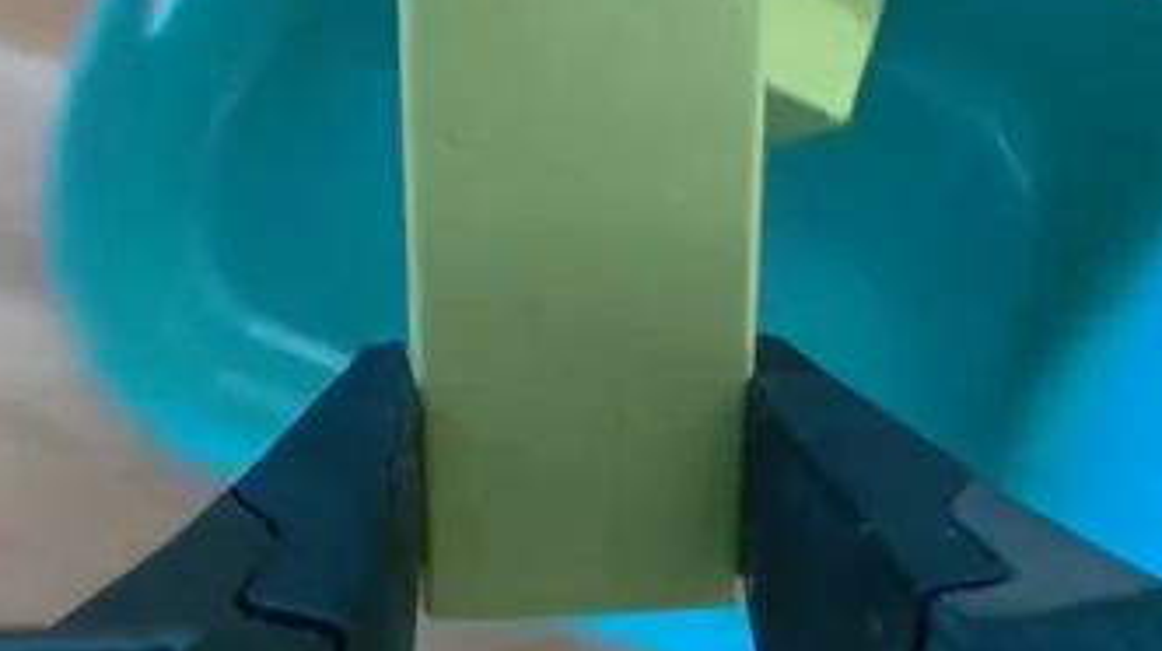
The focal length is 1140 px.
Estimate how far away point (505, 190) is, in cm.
9.2
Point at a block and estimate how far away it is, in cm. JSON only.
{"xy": [586, 145], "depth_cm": 9.1}
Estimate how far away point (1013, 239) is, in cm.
25.4
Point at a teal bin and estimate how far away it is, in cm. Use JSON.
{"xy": [1121, 183], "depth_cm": 23.8}
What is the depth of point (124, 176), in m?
0.17
